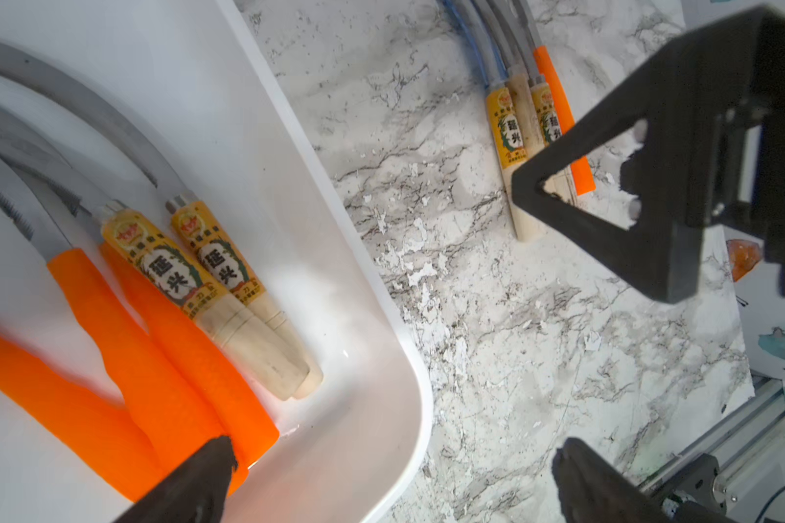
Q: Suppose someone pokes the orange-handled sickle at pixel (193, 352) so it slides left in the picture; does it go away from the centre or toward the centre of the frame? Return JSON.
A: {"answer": "away from the centre"}
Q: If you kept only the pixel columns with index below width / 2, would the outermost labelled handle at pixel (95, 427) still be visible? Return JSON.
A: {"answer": "yes"}
